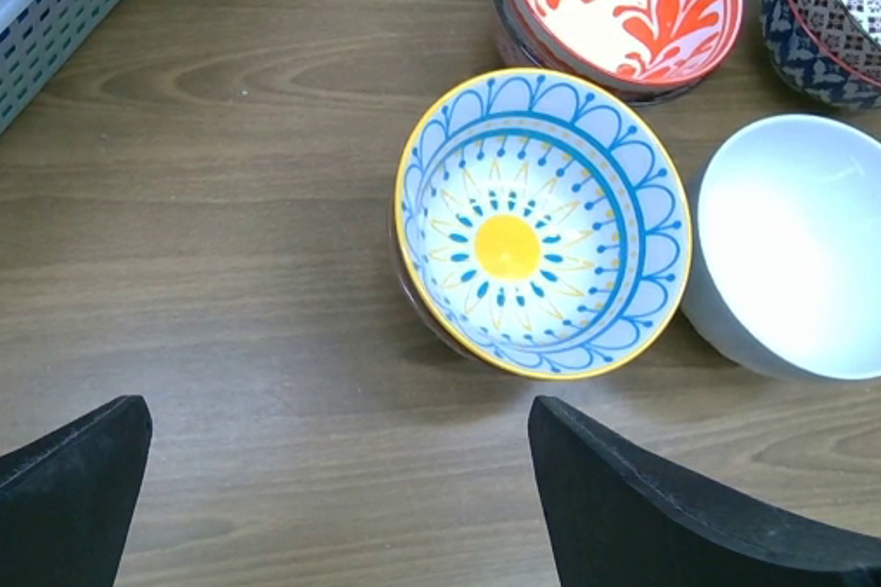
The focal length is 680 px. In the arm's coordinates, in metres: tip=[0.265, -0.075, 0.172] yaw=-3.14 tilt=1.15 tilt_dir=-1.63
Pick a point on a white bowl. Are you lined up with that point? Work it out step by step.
White bowl: pixel (802, 281)
Where the gripper would land if it went straight down: (307, 466)
Gap right in the picture: about 0.231 m
Gap up in the picture: about 0.084 m
Picture right, in the arm's axes = (cos(yaw), sin(yaw)) = (cos(-3.14), sin(-3.14)) = (-1.000, -0.002)
Picture up, in the arm's axes = (-sin(yaw), cos(yaw)) = (0.002, -1.000)
Move = gap right * picture right + gap up * picture up = 0.231 * (-1.000, -0.002) + 0.084 * (0.002, -1.000) = (-0.231, -0.084) m
Goal = tip + move = (0.265, -0.075) + (-0.231, -0.084) = (0.034, -0.159) m
Distance to move = sqrt((-0.231)^2 + (-0.084)^2) = 0.246 m
Lined up (within 0.02 m)? 0.246 >= 0.02, so no
